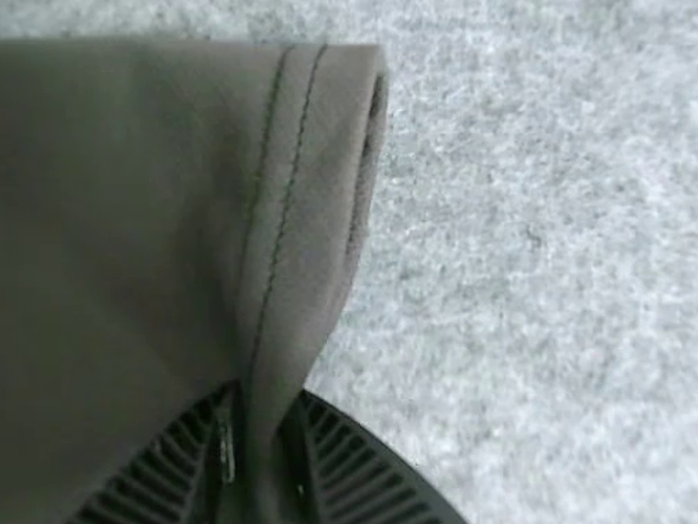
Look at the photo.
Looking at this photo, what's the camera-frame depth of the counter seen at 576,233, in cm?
14.8 cm
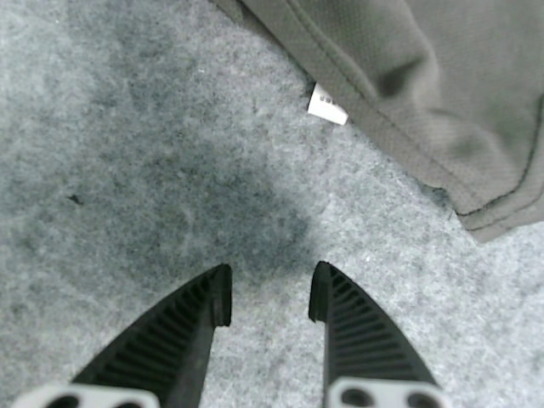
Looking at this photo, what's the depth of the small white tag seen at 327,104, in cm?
13.6 cm
